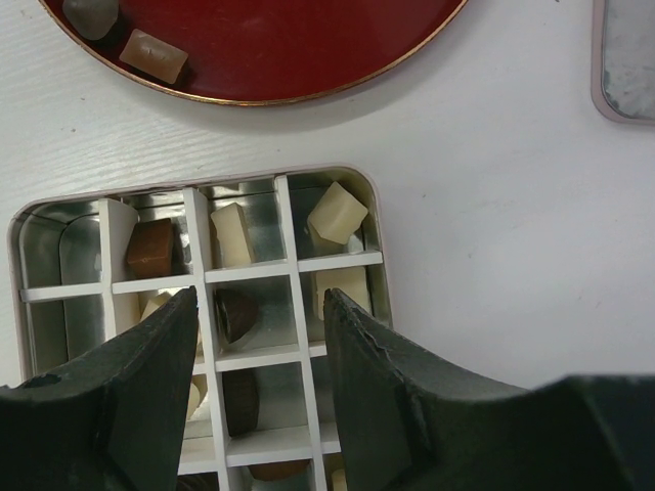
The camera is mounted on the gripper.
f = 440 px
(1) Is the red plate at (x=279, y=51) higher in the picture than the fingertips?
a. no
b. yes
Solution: b
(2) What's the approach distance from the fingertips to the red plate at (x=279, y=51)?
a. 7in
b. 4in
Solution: a
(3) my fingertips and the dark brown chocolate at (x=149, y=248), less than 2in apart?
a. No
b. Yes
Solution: a
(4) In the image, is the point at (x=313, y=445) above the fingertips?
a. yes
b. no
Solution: b
